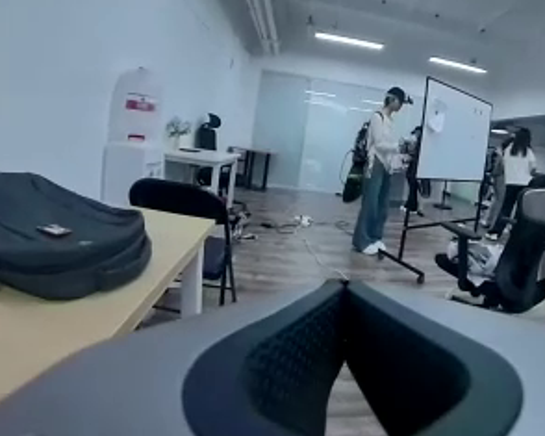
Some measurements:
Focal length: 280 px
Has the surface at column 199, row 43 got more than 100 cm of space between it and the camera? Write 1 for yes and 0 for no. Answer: 1
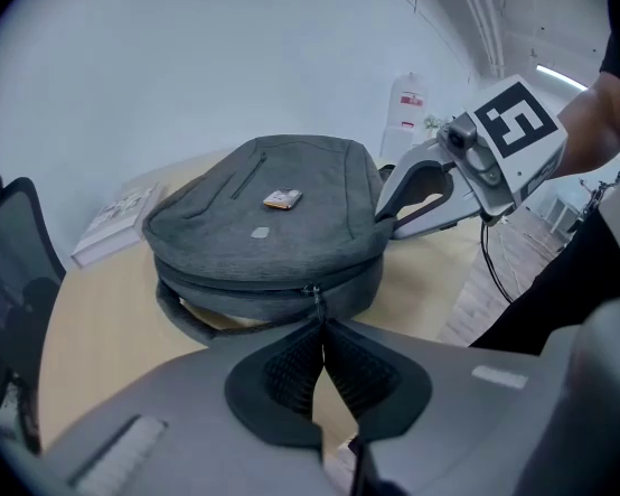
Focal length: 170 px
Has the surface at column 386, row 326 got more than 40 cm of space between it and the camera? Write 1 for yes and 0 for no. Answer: 0
